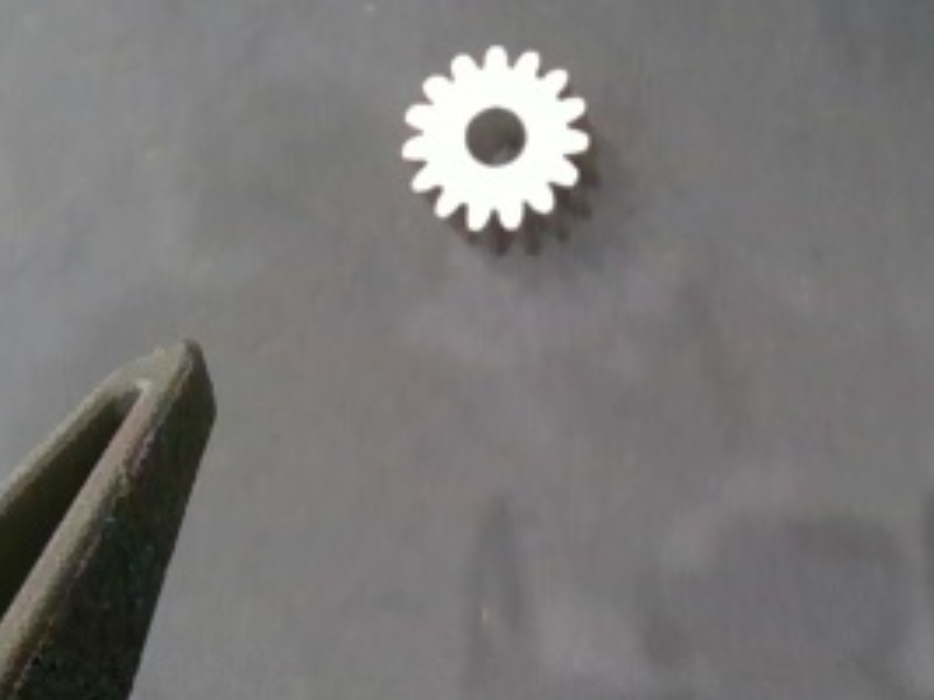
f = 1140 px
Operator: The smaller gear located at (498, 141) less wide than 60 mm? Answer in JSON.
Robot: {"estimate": true}
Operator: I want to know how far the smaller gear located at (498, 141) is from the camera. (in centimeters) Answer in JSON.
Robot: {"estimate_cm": 27.9}
